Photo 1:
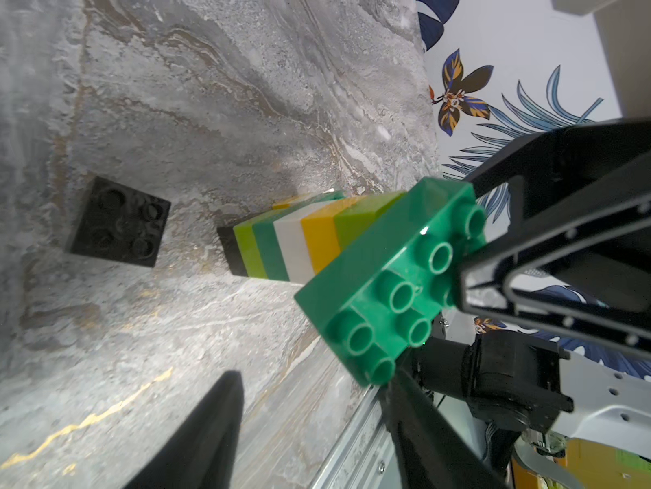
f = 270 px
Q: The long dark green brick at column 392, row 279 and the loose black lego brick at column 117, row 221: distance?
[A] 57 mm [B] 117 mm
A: B
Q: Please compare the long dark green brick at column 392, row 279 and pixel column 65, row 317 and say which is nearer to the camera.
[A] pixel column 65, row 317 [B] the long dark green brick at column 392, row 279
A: B
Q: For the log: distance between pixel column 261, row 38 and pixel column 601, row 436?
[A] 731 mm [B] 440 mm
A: B
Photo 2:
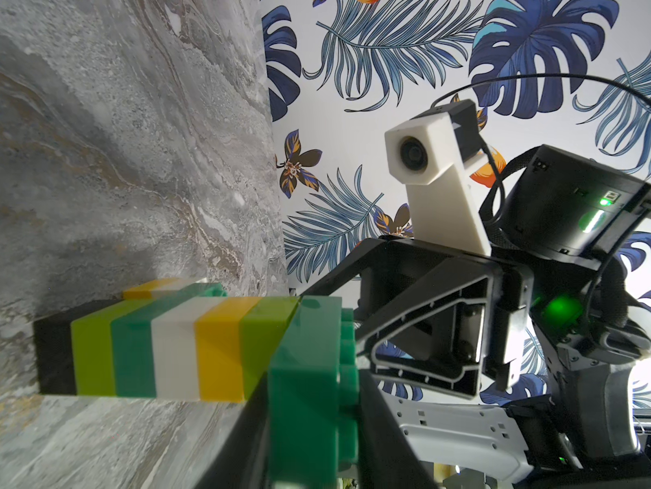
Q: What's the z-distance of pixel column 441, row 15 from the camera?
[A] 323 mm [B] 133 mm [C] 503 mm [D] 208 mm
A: C
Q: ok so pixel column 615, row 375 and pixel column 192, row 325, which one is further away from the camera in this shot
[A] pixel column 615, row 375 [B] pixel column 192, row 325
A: A
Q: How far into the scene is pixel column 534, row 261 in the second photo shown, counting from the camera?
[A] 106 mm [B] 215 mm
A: B
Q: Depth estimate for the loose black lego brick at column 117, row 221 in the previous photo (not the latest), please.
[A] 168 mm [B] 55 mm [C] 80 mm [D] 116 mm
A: D
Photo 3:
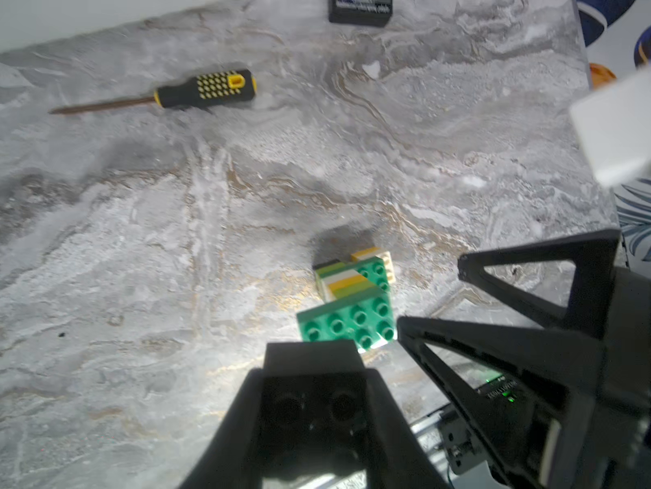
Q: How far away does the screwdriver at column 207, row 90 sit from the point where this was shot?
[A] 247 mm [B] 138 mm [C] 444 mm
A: A
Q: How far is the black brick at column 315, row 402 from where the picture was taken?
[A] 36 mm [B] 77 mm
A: B
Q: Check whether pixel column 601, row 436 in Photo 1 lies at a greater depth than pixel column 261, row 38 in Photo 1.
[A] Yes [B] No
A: A
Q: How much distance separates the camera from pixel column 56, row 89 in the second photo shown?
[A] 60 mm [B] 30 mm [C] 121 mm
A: C
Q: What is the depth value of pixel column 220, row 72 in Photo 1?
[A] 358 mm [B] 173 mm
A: B
